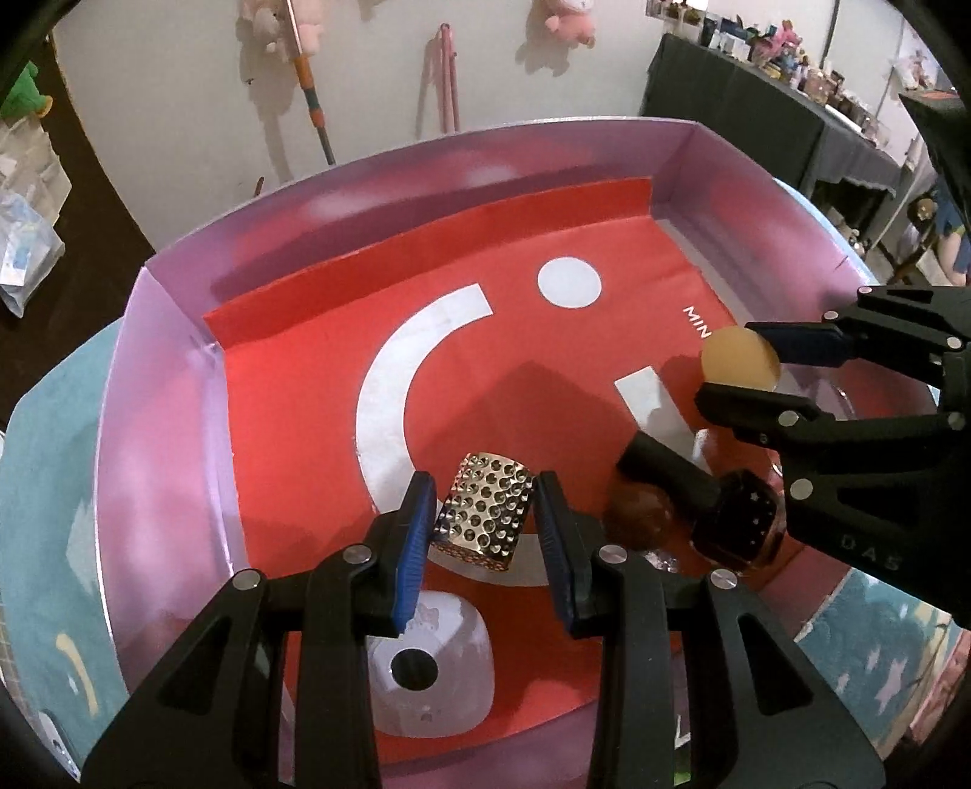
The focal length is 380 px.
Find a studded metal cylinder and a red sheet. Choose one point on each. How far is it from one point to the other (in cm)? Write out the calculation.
Studded metal cylinder: pixel (480, 521), depth ≈ 10.1 cm
Red sheet: pixel (521, 385), depth ≈ 15.5 cm
Offset across the image ≈ 4.2 cm
Depth offset = 15.5 - 10.1 = 5.4 cm
Total distance = √(offset across the image² + depth offset²) = √(4.2² + 5.4²) = 6.8 cm
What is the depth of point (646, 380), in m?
0.154
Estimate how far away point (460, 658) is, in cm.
8.6
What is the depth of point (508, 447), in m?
0.142
